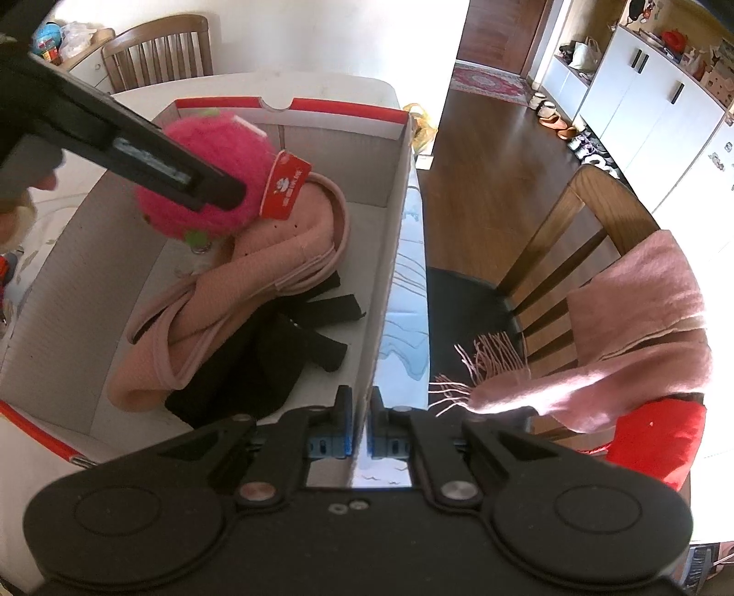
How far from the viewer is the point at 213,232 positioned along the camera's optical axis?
197mm

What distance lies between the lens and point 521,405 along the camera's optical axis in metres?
0.49

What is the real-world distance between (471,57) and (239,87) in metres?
2.70

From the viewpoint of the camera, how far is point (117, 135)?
0.275 ft

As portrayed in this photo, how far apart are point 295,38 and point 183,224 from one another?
1.14m

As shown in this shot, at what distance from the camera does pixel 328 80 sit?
1.445 ft

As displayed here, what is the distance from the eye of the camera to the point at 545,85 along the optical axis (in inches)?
79.99

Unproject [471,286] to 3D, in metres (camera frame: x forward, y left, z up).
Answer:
(0.687, -0.232, 0.060)

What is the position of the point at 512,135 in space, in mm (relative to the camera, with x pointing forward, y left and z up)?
(1735, -933, 1106)

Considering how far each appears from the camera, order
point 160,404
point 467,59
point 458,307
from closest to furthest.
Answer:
1. point 160,404
2. point 458,307
3. point 467,59

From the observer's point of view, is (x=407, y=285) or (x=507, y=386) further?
(x=507, y=386)

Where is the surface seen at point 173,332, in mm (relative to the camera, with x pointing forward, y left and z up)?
(178, 109, -10)

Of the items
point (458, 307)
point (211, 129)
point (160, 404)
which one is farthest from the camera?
point (458, 307)

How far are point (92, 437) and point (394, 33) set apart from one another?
130.0 cm

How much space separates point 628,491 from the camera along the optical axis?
0.04m

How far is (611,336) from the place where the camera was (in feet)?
1.21

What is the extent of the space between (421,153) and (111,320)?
1.51 m

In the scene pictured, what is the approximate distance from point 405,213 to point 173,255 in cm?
22.2

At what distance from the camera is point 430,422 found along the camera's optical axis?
0.09 metres

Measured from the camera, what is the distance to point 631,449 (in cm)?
25.6

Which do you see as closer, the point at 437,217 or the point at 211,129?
the point at 211,129

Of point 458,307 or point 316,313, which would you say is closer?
point 316,313

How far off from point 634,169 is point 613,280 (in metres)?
1.73
